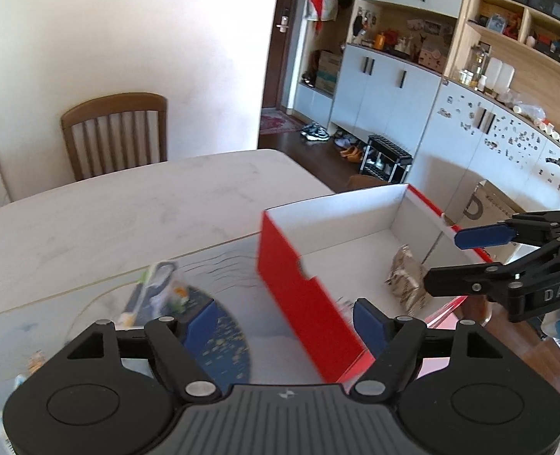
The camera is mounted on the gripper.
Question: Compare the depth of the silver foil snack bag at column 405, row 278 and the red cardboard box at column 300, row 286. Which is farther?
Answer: the silver foil snack bag

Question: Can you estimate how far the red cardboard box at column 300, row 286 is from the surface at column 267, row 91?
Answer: about 3173 millimetres

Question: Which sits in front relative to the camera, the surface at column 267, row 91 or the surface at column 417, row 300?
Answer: the surface at column 417, row 300

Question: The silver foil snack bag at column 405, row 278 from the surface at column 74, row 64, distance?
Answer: about 1255 millimetres

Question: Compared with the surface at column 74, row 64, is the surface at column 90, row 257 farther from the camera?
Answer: no

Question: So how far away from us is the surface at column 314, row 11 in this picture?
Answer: about 2316 millimetres

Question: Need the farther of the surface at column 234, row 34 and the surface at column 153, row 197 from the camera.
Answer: the surface at column 234, row 34

